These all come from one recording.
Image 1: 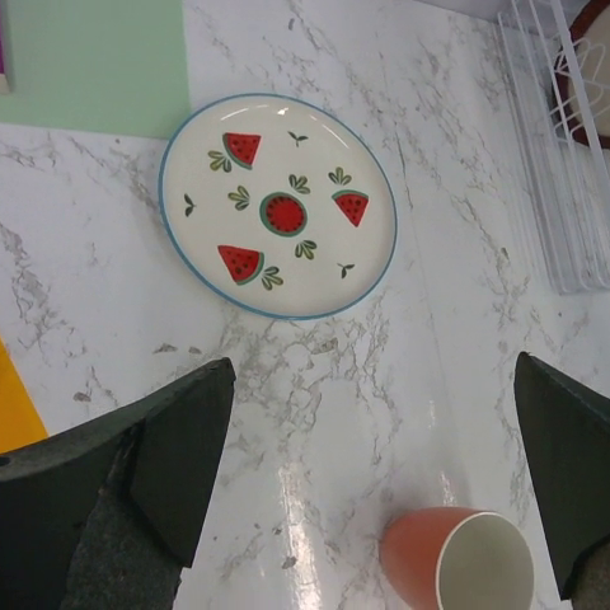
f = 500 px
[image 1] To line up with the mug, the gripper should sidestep right.
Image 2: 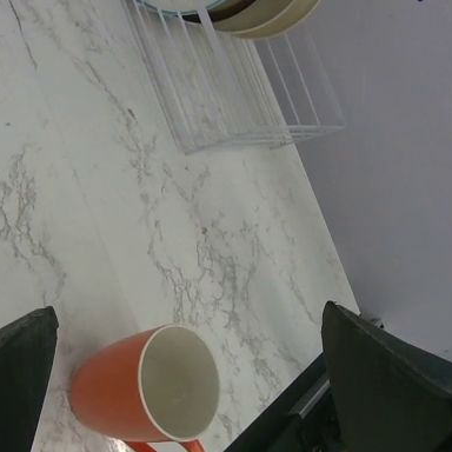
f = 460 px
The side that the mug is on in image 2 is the left.
